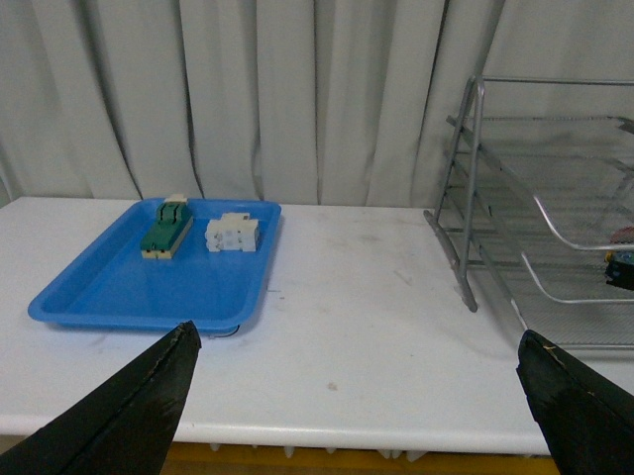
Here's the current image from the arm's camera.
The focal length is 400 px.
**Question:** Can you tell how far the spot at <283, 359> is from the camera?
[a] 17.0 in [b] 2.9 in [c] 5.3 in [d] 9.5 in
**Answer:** [a] 17.0 in

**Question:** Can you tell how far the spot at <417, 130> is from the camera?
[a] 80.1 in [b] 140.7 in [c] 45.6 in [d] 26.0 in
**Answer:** [d] 26.0 in

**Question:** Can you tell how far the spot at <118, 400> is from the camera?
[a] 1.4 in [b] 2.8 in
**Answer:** [b] 2.8 in

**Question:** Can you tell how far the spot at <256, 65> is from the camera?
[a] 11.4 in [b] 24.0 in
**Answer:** [b] 24.0 in

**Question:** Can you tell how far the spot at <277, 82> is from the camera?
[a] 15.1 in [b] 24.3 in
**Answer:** [b] 24.3 in

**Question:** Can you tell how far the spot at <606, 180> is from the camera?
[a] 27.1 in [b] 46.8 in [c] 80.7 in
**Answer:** [a] 27.1 in

